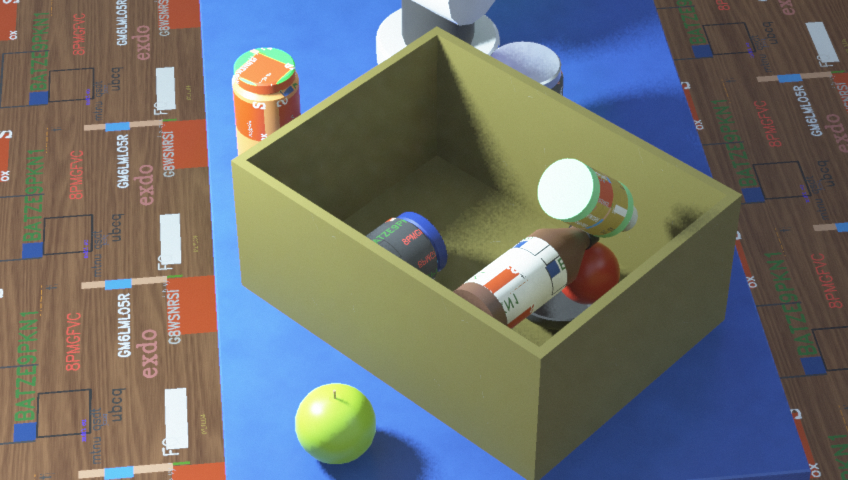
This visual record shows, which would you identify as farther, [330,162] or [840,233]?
[840,233]

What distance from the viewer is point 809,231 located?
3.148 m

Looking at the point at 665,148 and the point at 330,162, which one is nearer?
the point at 330,162

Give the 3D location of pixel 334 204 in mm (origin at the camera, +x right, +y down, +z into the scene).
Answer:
(-95, -38, 2154)

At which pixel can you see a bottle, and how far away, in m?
(586, 199), 1.901 m

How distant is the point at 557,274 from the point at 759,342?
24.4 cm

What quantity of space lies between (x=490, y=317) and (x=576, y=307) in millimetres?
260

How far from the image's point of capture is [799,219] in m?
3.169

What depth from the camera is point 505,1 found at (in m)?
2.481

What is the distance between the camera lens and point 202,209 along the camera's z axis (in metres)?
3.187

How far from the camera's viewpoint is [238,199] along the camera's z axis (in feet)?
6.650

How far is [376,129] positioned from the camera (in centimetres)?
214.7

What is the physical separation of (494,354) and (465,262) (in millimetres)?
299

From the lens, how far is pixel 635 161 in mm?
2029

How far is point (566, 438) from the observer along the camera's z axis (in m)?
1.920

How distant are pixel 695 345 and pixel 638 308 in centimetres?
16.7

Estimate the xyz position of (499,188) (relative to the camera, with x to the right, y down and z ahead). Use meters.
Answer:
(0.082, -0.056, 2.212)

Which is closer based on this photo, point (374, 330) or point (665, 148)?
point (374, 330)
